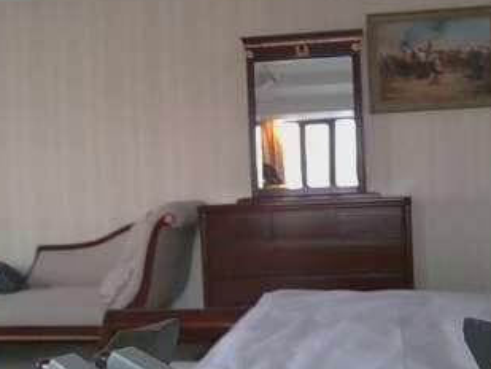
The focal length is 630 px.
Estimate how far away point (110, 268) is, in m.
3.90
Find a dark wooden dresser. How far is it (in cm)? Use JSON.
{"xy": [337, 242], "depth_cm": 337.1}
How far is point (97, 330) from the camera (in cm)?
324.0
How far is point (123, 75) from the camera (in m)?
3.98
